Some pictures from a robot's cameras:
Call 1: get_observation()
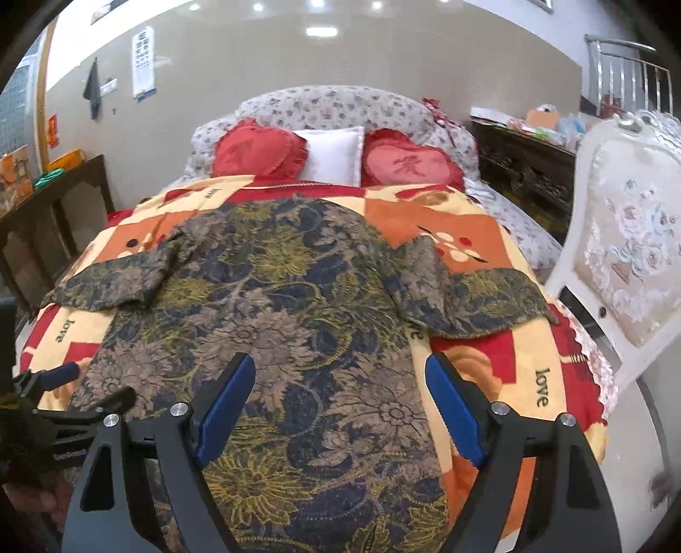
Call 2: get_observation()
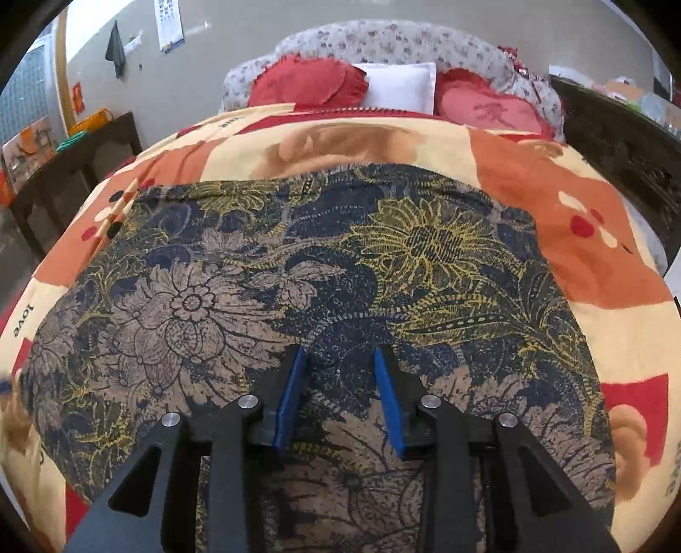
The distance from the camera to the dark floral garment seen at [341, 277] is 15 cm.
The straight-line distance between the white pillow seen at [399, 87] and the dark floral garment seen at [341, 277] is 74 cm.
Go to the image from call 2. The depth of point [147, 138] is 119 cm.
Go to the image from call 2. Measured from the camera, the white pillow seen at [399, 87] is 59 cm away.
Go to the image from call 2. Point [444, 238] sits 16 cm from the camera.
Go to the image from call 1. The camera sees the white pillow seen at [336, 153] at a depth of 90 cm.
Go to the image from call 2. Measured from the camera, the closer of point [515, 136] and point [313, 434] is point [313, 434].
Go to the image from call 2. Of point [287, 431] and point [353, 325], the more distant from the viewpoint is point [353, 325].
